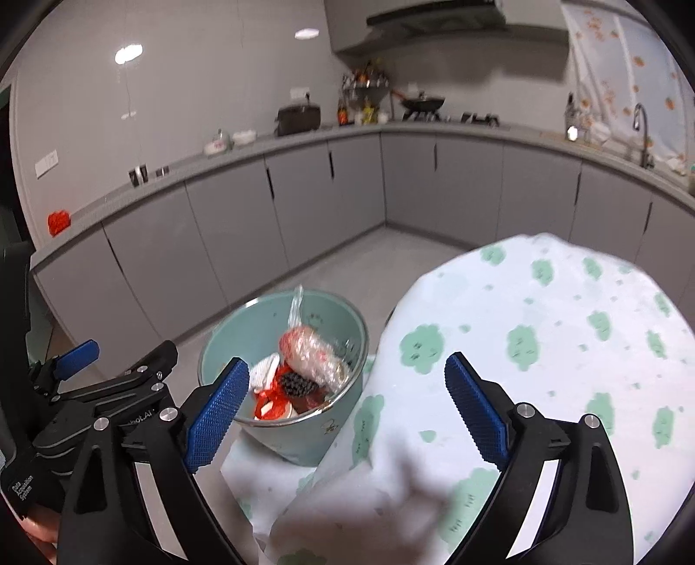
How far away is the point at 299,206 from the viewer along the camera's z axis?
135.0 centimetres

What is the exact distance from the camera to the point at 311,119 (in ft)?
4.57

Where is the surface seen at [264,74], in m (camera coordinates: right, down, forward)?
(-0.549, -1.455, 1.359)

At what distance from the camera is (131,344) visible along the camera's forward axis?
0.93 meters

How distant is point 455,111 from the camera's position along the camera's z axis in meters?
1.55

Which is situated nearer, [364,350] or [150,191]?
[364,350]

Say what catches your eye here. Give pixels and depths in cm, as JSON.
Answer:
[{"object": "bin", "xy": [304, 439], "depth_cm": 26.9}, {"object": "bag", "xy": [311, 354], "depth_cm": 32.0}]

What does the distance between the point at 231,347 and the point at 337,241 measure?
52.57 inches

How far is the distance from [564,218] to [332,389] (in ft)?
4.50

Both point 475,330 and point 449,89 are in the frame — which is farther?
point 449,89

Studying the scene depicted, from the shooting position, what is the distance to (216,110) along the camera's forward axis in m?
1.27

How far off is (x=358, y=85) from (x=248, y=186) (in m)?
1.42

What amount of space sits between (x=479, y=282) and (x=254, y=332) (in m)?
0.34

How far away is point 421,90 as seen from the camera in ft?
5.35

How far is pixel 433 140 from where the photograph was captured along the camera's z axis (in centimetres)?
131.3

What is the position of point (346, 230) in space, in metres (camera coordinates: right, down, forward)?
(0.011, -0.349, 1.661)

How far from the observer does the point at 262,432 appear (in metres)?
0.24

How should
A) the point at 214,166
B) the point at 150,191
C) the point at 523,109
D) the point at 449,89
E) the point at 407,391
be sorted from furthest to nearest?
the point at 449,89 → the point at 523,109 → the point at 214,166 → the point at 150,191 → the point at 407,391
